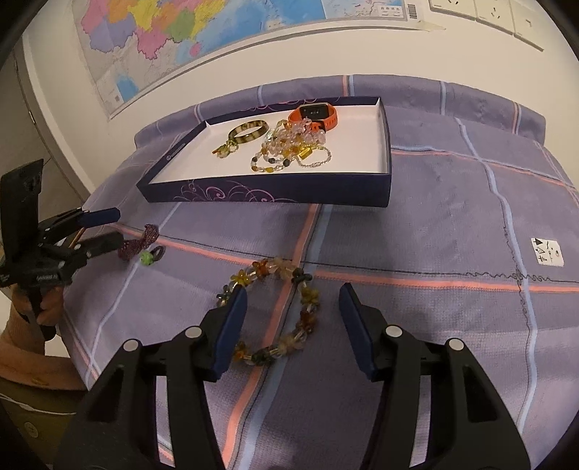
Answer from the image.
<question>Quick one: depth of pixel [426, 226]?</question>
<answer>Approx. 5.5 inches</answer>
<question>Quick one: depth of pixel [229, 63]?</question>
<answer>Approx. 13.5 inches</answer>
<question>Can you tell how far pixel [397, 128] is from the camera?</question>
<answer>Approx. 9.2 inches</answer>
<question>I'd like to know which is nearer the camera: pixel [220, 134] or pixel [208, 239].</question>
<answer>Pixel [208, 239]</answer>
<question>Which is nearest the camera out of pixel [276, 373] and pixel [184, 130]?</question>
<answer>Pixel [276, 373]</answer>
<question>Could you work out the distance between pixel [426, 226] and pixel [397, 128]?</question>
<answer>Approx. 6.4 inches</answer>
